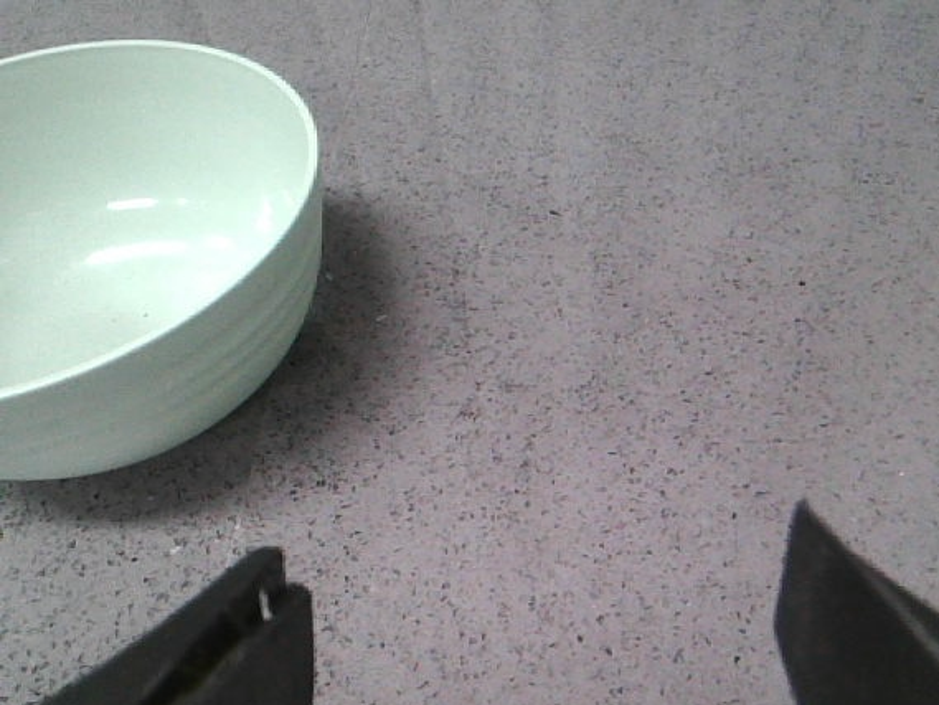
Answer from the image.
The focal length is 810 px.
From the wrist cam's point of view, where is the bowl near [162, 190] relative to the gripper's aim, horizontally and vertically?
(A) right 17.1 centimeters / up 1.9 centimeters (B) left 17.1 centimeters / up 1.9 centimeters
-> B
How far past the fingertips, in the pointing direction, is the bowl?
(A) 59.4 centimeters (B) 123.9 centimeters (C) 28.5 centimeters
-> C
